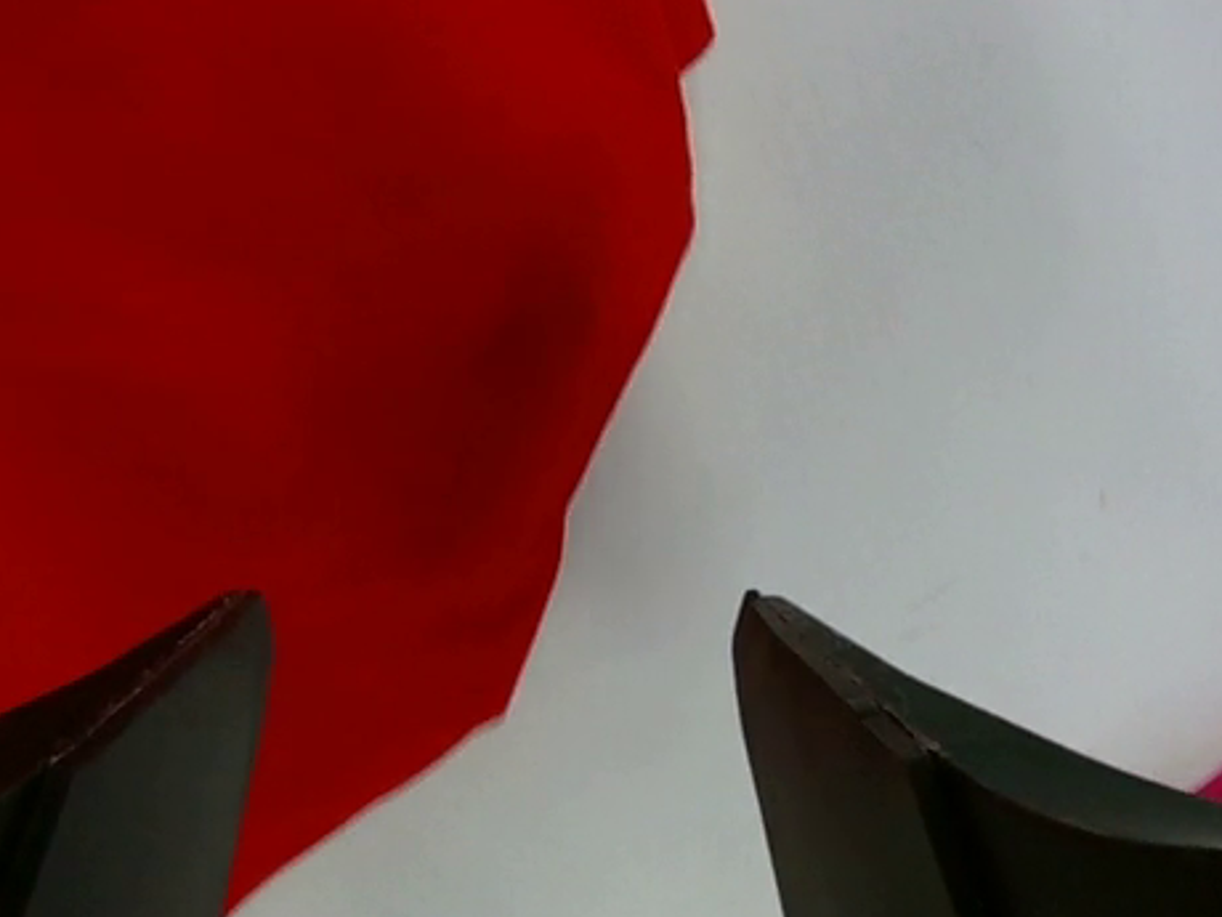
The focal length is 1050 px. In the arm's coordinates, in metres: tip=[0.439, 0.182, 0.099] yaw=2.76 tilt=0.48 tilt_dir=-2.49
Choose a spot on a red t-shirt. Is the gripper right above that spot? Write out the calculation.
Red t-shirt: at (187, 182)
Spot straight below the gripper: (395, 393)
Error right in the picture ≈ -0.037 m
Error up in the picture ≈ 0.047 m
Picture right, in the arm's axes = (cos(yaw), sin(yaw)) = (cos(2.76), sin(2.76)) = (-0.928, 0.372)
Picture up, in the arm's axes = (-sin(yaw), cos(yaw)) = (-0.372, -0.928)
Move = error right × picture right + error up × picture up = -0.037 × (-0.928, 0.372) + 0.047 × (-0.372, -0.928) = (0.017, -0.057) m
New position = tip + move = (0.439, 0.182) + (0.017, -0.057) = (0.456, 0.125) m
Length of the move = √(0.017² + (-0.057)²) = 0.059 m
Lined up (within 0.02 m)? 0.059 ≥ 0.02, so no
